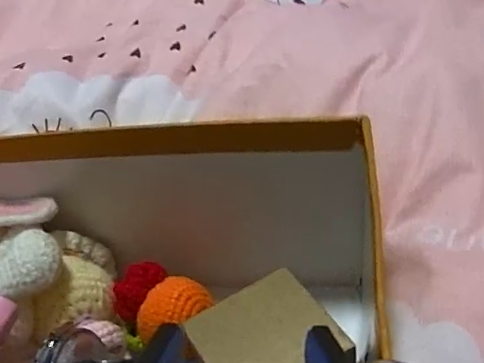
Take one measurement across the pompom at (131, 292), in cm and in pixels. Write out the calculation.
Physical span ≈ 3.3 cm
Edge pixels: (117, 314), (153, 262)
Span in pixels = √((153 − 117)² + (314 − 262)²) = 63 px
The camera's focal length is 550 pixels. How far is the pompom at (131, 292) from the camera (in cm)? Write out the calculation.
Depth = focal length × physical span / span in pixels = 550 × 3.3 / 63 = 28.8 cm
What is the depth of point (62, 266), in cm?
25.4
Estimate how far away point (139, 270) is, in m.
0.277
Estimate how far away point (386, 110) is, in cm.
32.2
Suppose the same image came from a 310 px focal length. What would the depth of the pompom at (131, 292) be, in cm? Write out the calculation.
Depth = focal length × physical span / span in pixels = 310 × 3.3 / 63 = 16.2 cm
